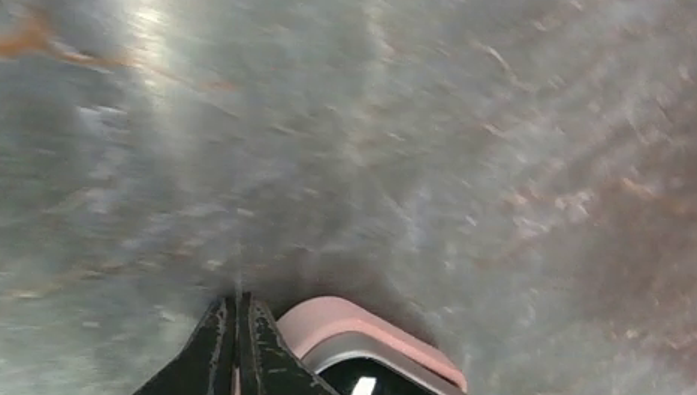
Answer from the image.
camera to pixel [551, 370] distance pls 23.4 centimetres
Distance of pixel [59, 231] from the lens? 11.6 centimetres
Check whether pixel [126, 217] lies at a greater depth than pixel [325, 214]. Write 1 for yes and 0 for no. 0
Depth reading at pixel [145, 322]? 13.8 centimetres
So how far is pixel [551, 370] from pixel [325, 214]? 12.7 centimetres
Can you tell how far pixel [560, 174] is from the camera? 18.0 centimetres
What's the distance to pixel [286, 145] from the camera position? 13.2 centimetres
